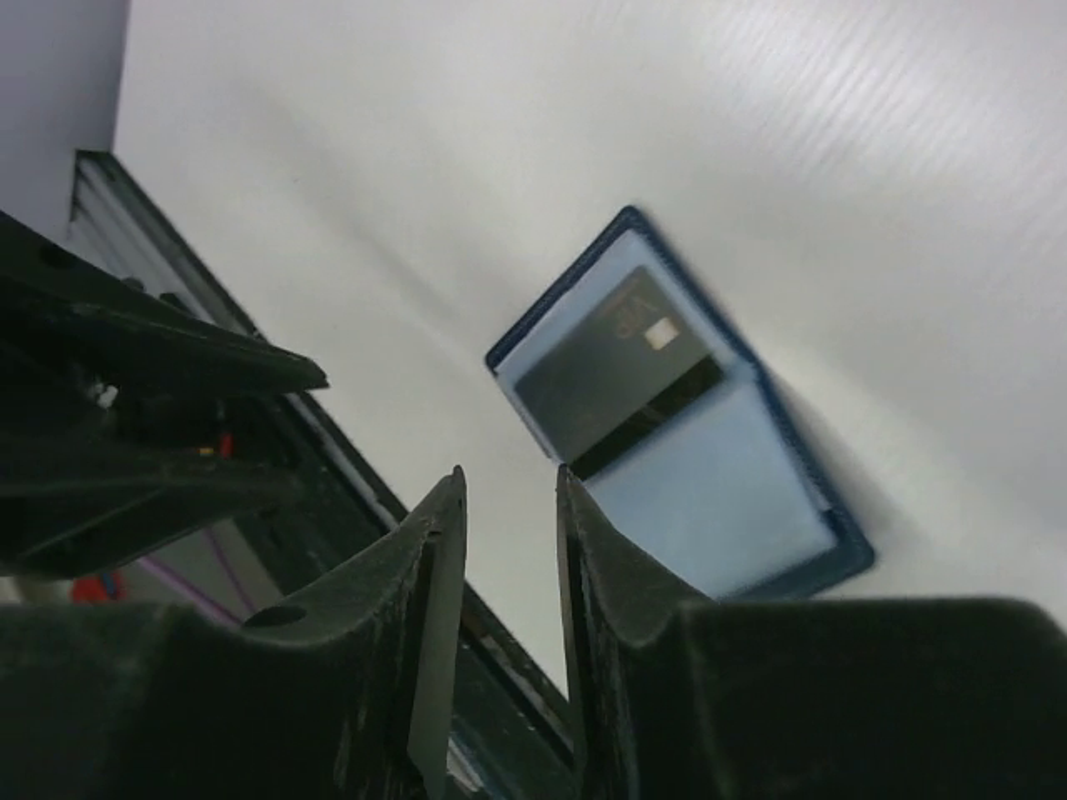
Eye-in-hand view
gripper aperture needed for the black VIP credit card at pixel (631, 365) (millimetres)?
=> about 55 mm
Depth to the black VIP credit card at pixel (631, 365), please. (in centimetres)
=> about 26.3 cm
